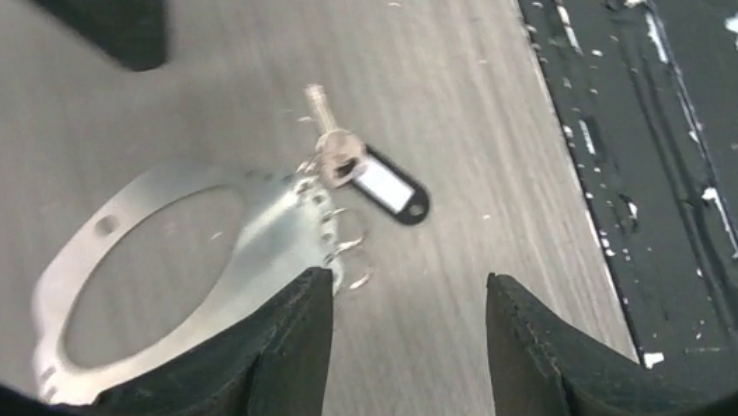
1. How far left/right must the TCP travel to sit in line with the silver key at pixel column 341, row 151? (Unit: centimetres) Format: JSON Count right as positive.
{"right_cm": -3.5}
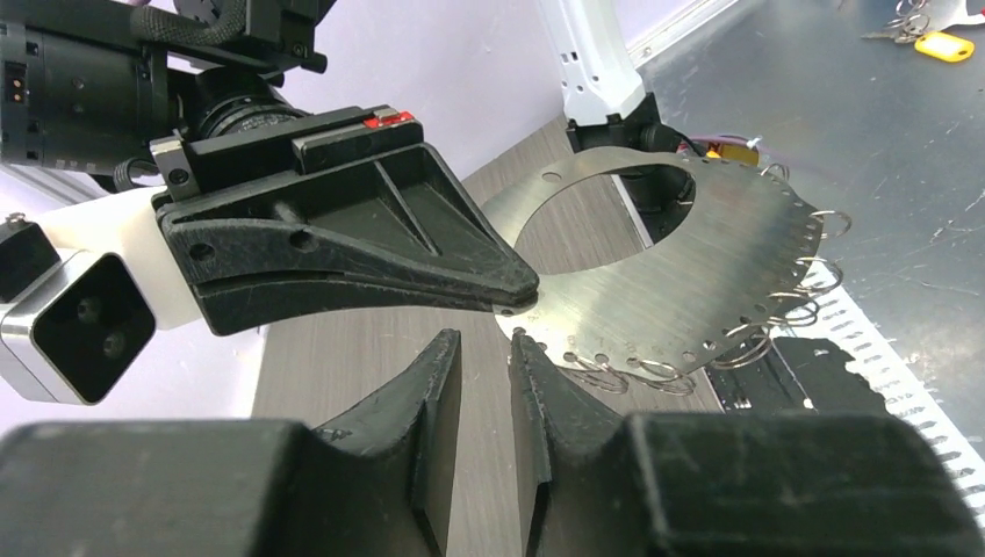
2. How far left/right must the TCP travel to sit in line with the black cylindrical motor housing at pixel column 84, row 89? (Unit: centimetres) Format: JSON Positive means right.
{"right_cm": -15.3}
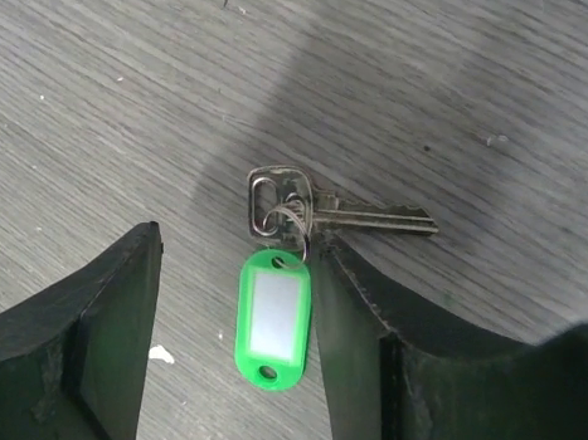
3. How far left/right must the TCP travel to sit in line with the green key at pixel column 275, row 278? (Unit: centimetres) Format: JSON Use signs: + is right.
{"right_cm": 1.2}
